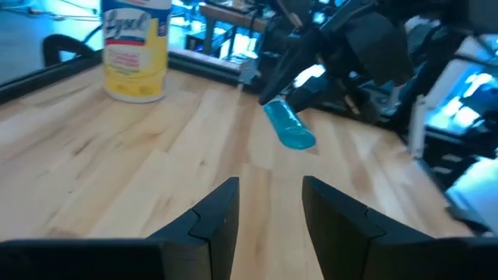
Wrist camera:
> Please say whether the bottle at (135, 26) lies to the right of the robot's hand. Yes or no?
no
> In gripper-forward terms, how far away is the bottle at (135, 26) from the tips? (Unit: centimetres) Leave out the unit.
32.3
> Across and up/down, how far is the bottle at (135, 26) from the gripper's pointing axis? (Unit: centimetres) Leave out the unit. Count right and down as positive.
(-18.7, -9.1)
